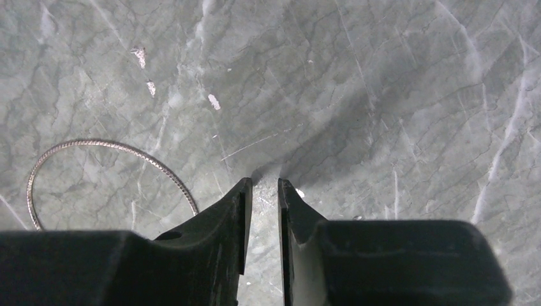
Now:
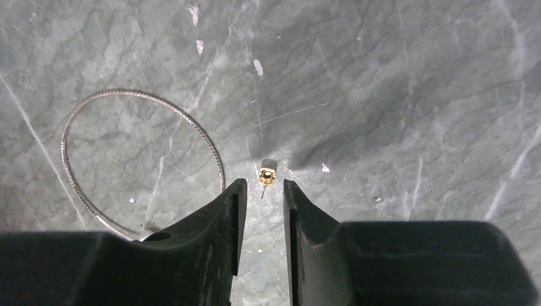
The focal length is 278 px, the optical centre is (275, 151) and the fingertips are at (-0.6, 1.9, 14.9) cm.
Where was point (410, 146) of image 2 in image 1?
[382, 161]
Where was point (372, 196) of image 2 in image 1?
[352, 215]
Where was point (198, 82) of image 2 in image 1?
[156, 123]
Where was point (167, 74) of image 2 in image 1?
[123, 119]
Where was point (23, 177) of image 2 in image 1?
out of view
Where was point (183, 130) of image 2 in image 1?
[149, 173]
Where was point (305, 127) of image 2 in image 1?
[271, 155]
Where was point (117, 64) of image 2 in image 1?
[71, 115]
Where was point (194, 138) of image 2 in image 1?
[162, 179]
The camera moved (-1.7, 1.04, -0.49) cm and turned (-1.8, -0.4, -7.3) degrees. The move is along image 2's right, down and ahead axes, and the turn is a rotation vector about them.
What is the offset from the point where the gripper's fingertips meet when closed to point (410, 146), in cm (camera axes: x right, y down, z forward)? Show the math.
Same point in image 1: (382, 161)
Lens distortion: small
With the camera's turn undone = (382, 161) rotated by (1.8, 0.4, 7.3) degrees = (382, 166)
Shift in x = 382 - 410 = -28 px
Pixels from centre = 382 - 275 = 107 px
Depth = (focal length * move right - pixels from centre * move ahead) / shift = (278 * (-1.7) - 107 * (-0.49)) / (-28) = (-472.6 - (-52.43)) / (-28) = -420.17 / (-28) = 15.0 cm
Right of the camera = (x - centre x) * depth / focal length = (410 - 275) * 15.0 / 278 = 7.3 cm
Down from the camera = (y - centre y) * depth / focal length = (146 - 151) * 15.0 / 278 = -0.3 cm
From the fingertips = (right, down, depth) - fingertips = (7.3, -0.3, 15.0) - (-0.6, 1.9, 14.9) = (7.9, -2.2, 0.1) cm
Would closing now pinch that exact spot? no
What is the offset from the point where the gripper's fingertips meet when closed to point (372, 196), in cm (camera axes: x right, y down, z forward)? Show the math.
Same point in image 1: (352, 215)
Lens distortion: small
With the camera's turn undone = (352, 215) rotated by (1.8, 0.4, 7.3) degrees = (345, 215)
Shift in x = 345 - 372 = -27 px
Pixels from centre = 345 - 275 = 70 px
Depth = (focal length * move right - pixels from centre * move ahead) / shift = (278 * (-1.7) - 70 * (-0.49)) / (-27) = (-472.6 - (-34.3)) / (-27) = -438.3 / (-27) = 16.2 cm
Right of the camera = (x - centre x) * depth / focal length = (372 - 275) * 16.2 / 278 = 5.7 cm
Down from the camera = (y - centre y) * depth / focal length = (196 - 151) * 16.2 / 278 = 2.6 cm
From the fingertips = (right, down, depth) - fingertips = (5.7, 2.6, 16.2) - (-0.6, 1.9, 14.9) = (6.3, 0.7, 1.3) cm
Would closing now pinch that exact spot? no
